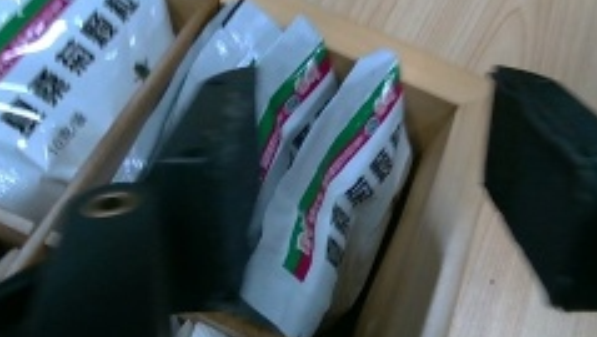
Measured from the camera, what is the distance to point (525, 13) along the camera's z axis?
0.823ft

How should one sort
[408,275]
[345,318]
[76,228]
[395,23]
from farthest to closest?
[395,23] > [345,318] > [408,275] > [76,228]

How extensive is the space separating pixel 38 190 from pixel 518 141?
9.6cm

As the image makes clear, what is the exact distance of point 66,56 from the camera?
12.8cm

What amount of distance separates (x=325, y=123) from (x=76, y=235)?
68mm

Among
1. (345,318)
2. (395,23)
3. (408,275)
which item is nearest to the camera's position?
(408,275)

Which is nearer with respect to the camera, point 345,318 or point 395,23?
point 345,318

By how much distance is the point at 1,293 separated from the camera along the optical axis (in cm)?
7.0

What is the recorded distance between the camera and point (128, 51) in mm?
135

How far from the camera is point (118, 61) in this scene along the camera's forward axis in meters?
0.13

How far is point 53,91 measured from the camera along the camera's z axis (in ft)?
0.41

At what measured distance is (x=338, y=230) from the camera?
12.4cm

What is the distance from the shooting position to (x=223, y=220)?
0.08 meters

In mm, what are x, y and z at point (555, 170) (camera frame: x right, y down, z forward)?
(38, 0, 78)

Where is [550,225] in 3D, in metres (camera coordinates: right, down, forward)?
(0.038, 0.009, 0.080)

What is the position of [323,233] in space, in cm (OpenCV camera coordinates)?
(0.6, 1.4, 12.0)

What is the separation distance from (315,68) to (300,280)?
0.05 metres

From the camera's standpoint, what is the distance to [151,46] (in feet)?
0.46

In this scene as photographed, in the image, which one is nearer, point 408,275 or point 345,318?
point 408,275

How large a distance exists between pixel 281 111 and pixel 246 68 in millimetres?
18

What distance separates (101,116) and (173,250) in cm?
6.1

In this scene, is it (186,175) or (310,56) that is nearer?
(186,175)
